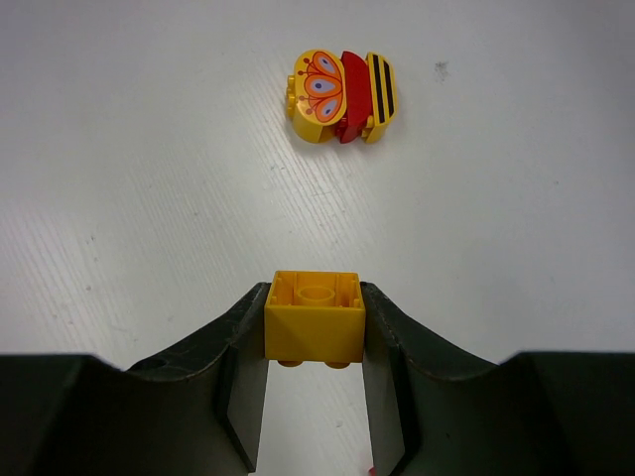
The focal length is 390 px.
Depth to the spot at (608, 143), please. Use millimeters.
about 351 millimeters
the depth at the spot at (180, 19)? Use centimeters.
about 31.8 centimeters
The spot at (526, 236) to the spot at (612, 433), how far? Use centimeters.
about 32.8 centimeters
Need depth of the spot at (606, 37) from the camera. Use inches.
about 14.8 inches
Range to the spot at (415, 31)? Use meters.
about 0.347 meters
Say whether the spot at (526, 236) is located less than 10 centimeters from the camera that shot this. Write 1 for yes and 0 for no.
0
